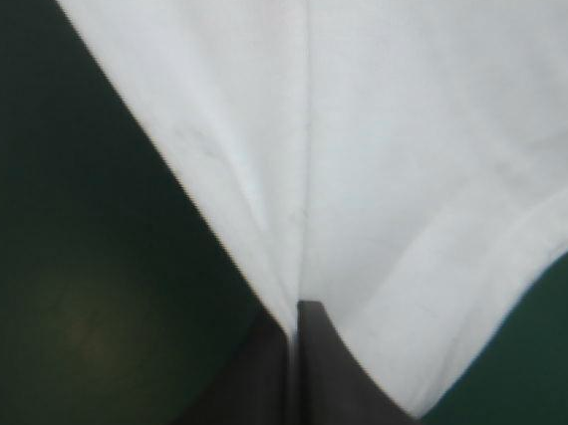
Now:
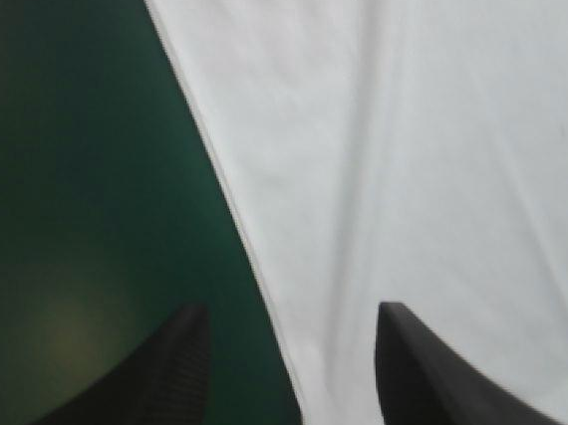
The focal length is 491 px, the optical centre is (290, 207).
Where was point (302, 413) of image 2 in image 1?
out of view
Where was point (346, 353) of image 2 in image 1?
out of view
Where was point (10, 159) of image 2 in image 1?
out of view
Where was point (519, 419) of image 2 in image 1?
on the gripper
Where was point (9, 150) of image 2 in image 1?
out of view
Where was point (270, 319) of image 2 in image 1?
out of view
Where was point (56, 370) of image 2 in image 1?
out of view
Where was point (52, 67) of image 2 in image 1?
out of view
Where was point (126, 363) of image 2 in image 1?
on the gripper
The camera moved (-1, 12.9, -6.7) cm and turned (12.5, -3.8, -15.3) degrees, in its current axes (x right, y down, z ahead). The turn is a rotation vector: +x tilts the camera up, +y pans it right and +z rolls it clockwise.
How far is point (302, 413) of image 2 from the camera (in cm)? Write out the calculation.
Match in image 1: out of view, so can't triangulate
Depth ≈ 26.1 cm
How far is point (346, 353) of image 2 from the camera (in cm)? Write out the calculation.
Match in image 1: out of view, so can't triangulate
Depth ≈ 26.3 cm
